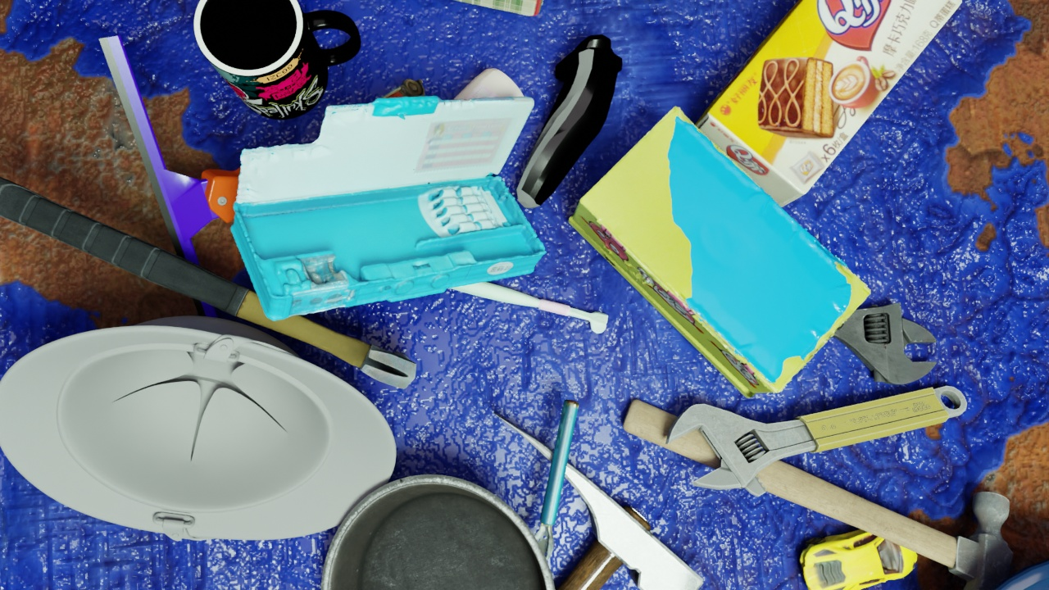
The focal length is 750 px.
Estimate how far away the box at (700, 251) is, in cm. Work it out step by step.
Edges: (620, 158), (816, 352)
Physical size: about 22.9 cm
Size in pixels = sqrt((816 - 620)^2 + (352 - 158)^2) = 276 px
Distance = focal length * physical size / size in pixels = 750 * 22.9 / 276 = 62.2 cm
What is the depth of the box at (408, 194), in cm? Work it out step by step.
Edges: (231, 233), (509, 192)
Physical size: about 20.5 cm
Size in pixels = sqrt((509 - 231)^2 + (233 - 192)^2) = 281 px
Distance = focal length * physical size / size in pixels = 750 * 20.5 / 281 = 54.7 cm
